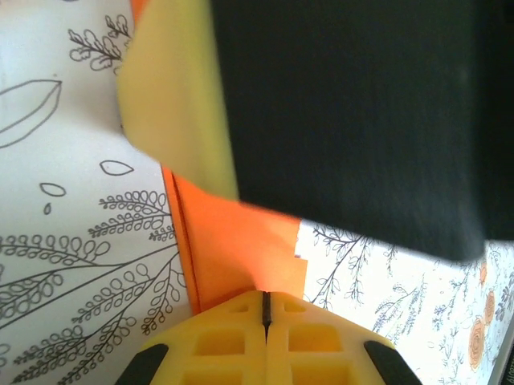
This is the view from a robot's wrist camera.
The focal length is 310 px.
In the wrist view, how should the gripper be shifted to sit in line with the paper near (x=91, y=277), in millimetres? Pointing the fingers straight at the paper near (x=91, y=277) calls for a shift of 38 millimeters to the left and 26 millimeters up.
